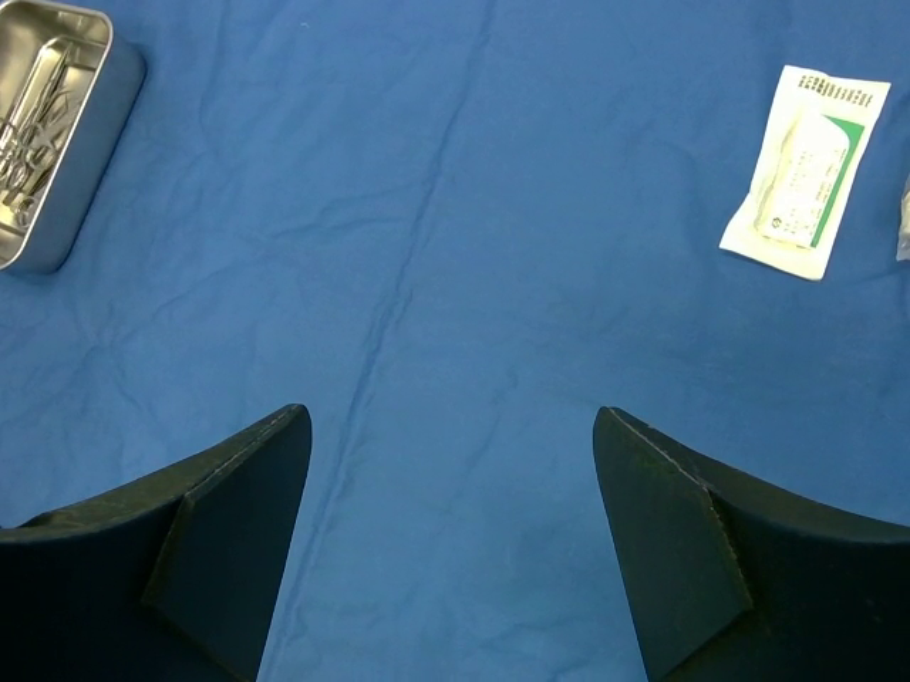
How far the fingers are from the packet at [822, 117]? 335 mm.
